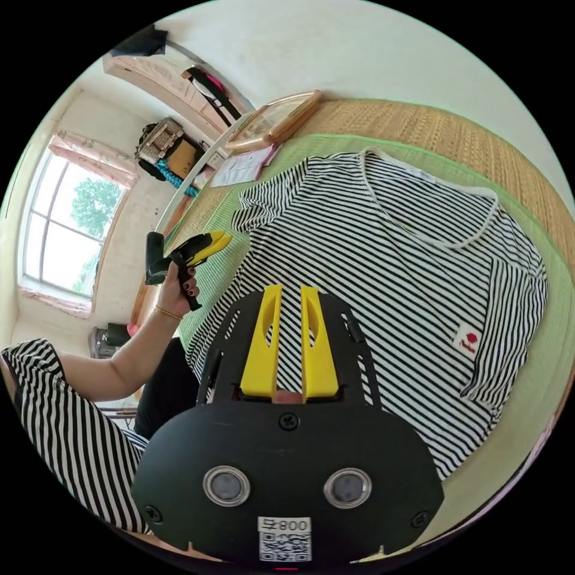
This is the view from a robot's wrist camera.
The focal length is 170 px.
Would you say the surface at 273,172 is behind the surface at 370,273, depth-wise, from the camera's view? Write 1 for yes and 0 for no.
1
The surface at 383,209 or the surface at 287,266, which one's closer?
the surface at 383,209
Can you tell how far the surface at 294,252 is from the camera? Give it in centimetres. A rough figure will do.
34 centimetres
